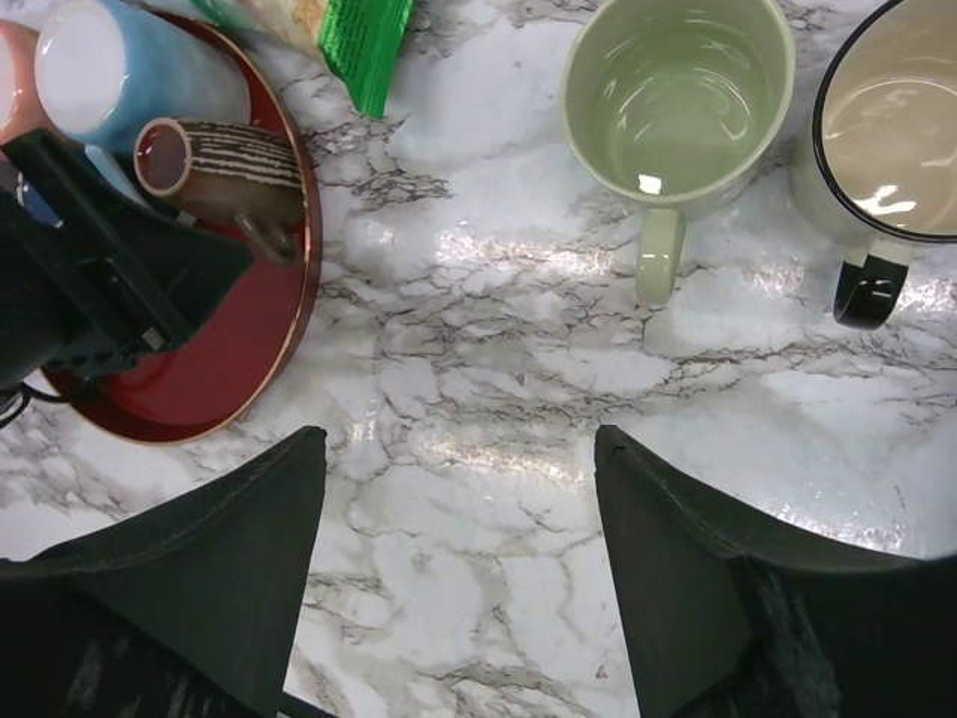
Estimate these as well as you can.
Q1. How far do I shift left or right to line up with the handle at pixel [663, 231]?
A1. 8.1cm right, more or less.

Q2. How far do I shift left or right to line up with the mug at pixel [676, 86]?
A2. 10.9cm right, more or less.

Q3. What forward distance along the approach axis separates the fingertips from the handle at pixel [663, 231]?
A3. Around 11.4cm forward.

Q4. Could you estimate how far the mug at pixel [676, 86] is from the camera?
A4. That's 30.2cm.

